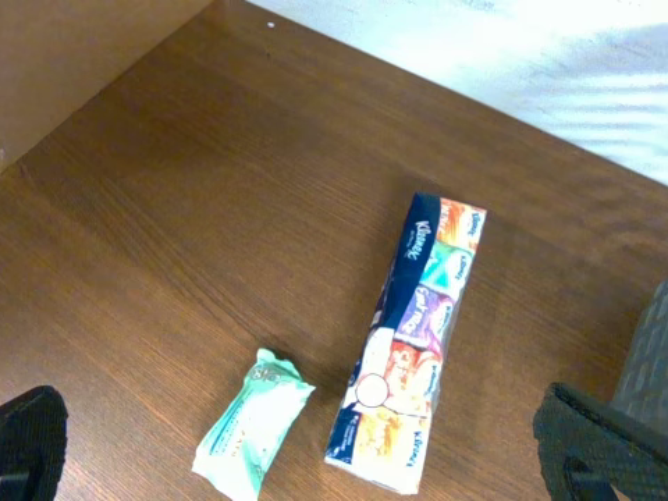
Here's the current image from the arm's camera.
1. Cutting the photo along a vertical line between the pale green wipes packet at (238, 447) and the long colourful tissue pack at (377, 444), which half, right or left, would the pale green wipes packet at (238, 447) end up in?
left
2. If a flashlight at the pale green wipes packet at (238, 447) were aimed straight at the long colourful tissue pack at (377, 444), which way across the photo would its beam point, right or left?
right
